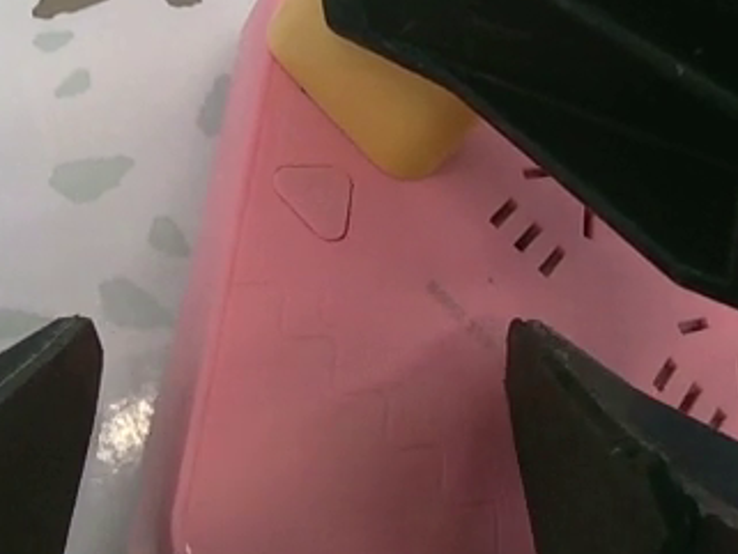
In the image, the sideways direction away from the yellow plug at pixel column 410, row 125 for the gripper is left.
The way the yellow plug at pixel column 410, row 125 must go, vertically in the frame, to land at the pink power strip at pixel column 332, row 472 is down.
